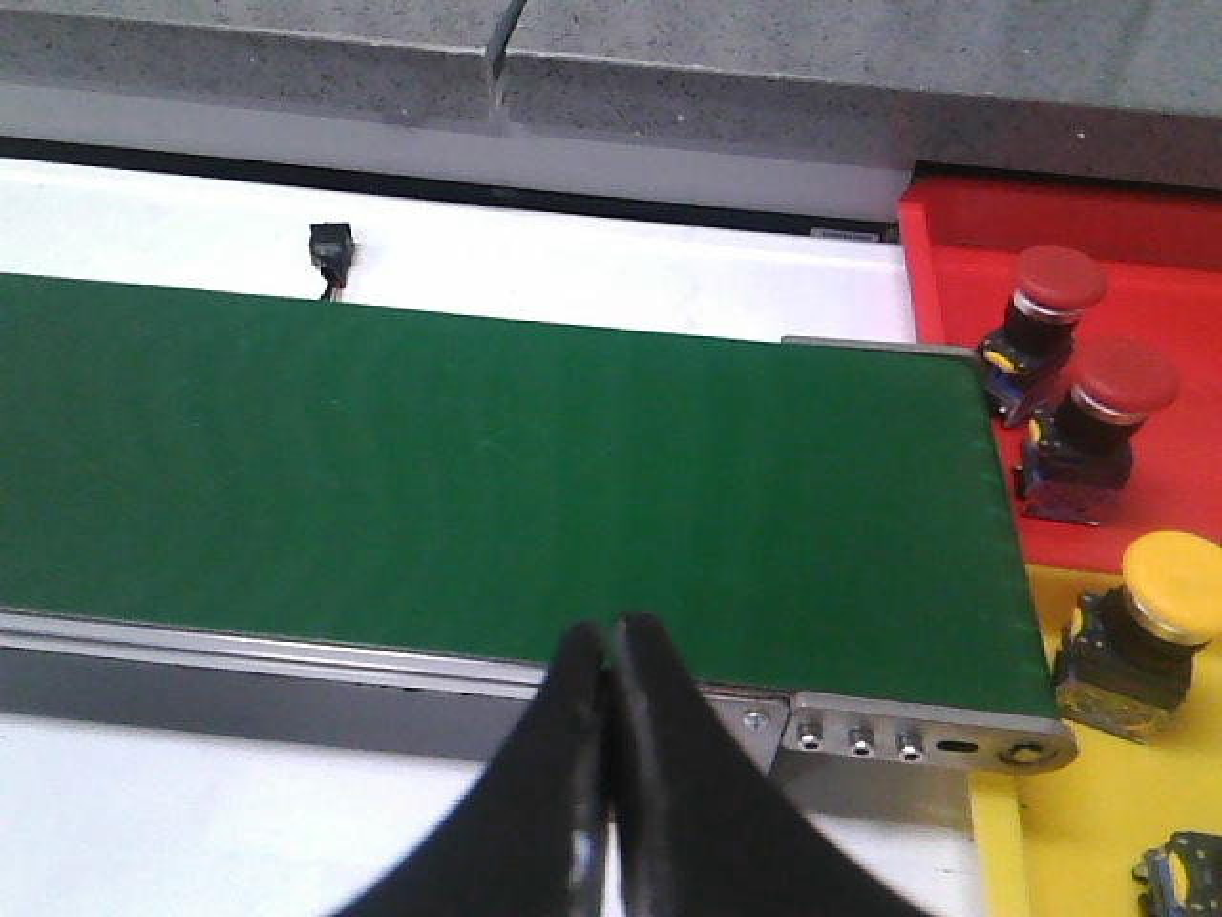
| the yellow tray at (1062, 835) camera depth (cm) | 31 |
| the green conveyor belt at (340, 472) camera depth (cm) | 32 |
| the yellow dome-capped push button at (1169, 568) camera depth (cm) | 29 |
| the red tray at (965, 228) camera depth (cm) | 51 |
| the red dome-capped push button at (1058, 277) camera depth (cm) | 39 |
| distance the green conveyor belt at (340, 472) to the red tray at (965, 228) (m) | 0.37 |
